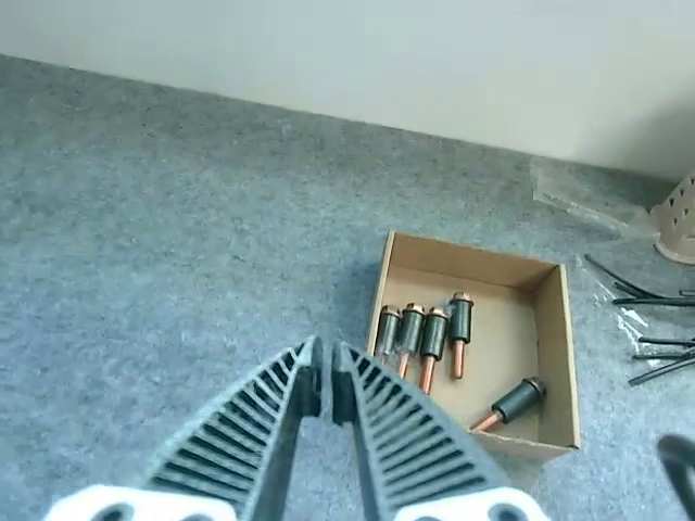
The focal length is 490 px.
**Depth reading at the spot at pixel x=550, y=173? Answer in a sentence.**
The spot at pixel x=550, y=173 sits about 21.2in away.

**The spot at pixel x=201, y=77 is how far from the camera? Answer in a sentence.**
That's 21.0in.

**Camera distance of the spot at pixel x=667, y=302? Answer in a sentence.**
The spot at pixel x=667, y=302 sits about 17.6in away.

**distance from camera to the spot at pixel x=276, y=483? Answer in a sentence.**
That's 3.5in.

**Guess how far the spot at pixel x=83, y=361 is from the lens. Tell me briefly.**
14.6in.

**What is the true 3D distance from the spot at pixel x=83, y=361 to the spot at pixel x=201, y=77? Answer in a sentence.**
I get 12.7in.

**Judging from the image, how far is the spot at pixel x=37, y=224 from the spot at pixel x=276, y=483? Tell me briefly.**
Best guess: 17.5in.

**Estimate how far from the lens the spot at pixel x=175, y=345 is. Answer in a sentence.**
I'd estimate 15.2in.

